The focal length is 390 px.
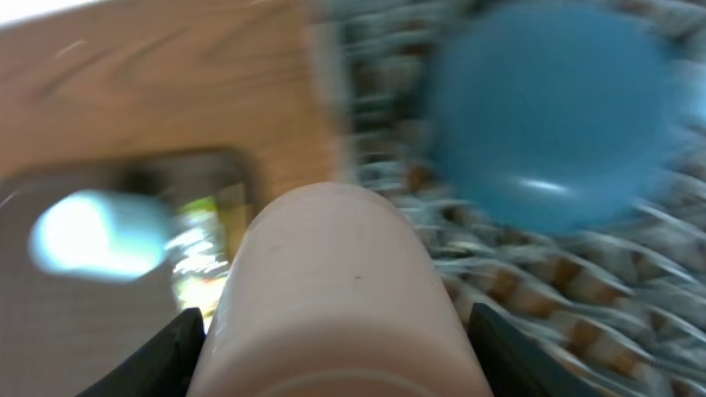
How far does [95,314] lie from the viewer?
363 millimetres

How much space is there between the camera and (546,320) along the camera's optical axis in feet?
1.10

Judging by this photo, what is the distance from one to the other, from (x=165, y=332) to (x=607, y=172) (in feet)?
0.89

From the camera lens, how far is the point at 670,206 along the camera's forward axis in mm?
340

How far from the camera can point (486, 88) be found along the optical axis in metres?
0.27

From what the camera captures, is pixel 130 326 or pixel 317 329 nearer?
pixel 317 329

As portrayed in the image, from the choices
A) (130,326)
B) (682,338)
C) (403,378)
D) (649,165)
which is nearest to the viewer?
(403,378)

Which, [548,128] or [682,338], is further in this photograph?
[682,338]

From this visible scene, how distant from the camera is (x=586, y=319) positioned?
33.0 cm

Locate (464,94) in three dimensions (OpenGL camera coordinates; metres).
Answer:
(0.079, 0.074, -0.278)

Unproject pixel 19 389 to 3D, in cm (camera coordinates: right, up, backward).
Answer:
(-31.4, -18.0, -35.2)

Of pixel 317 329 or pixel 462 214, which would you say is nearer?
pixel 317 329

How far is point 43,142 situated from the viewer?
0.40 metres

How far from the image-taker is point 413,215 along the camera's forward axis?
13.76 inches

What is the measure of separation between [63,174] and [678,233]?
0.58 m

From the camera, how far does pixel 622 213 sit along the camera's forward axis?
0.27 metres

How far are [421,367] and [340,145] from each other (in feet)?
1.08

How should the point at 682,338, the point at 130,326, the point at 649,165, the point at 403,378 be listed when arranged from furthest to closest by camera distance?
the point at 130,326 → the point at 682,338 → the point at 649,165 → the point at 403,378

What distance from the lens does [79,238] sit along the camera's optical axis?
0.943 feet

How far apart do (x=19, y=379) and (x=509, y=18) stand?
21.01 inches

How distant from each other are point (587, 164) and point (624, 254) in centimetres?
13.5

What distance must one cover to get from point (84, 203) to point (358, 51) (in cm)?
27.6

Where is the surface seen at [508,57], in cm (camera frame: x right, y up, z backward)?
(11.1, 10.1, -27.8)
